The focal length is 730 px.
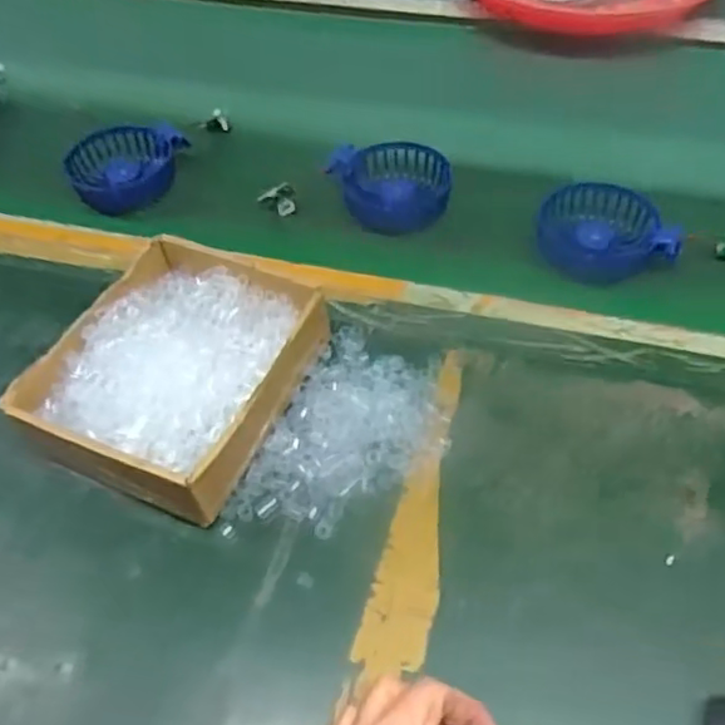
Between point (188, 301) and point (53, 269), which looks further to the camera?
point (53, 269)

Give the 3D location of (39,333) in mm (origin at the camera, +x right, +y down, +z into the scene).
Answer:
(-237, -22, 547)

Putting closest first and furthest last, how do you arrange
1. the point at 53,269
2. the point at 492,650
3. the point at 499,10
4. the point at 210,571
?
the point at 492,650 < the point at 210,571 < the point at 53,269 < the point at 499,10

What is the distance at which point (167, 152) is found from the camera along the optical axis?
24.82 inches

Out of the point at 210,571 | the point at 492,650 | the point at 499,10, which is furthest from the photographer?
the point at 499,10

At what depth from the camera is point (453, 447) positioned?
1.497 feet

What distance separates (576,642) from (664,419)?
0.499 feet

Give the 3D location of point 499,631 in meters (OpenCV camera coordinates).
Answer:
(0.075, 0.146, 0.396)

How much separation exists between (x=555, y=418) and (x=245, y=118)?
43.2 cm

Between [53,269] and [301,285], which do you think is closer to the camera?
[301,285]

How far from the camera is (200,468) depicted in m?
0.41

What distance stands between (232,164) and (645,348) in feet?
1.28

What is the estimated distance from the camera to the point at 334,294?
0.53 meters

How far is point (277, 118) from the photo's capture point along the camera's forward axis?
0.71m

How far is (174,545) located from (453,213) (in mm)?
370

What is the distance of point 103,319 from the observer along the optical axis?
18.89 inches

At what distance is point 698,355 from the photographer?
487mm

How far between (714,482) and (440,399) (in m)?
0.17

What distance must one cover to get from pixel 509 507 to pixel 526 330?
0.14 metres

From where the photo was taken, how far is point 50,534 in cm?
45.4

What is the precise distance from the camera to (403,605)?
15.90 inches

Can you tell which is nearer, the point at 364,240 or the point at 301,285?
the point at 301,285

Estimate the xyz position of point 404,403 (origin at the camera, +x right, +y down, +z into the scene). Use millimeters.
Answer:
(27, 26, 471)
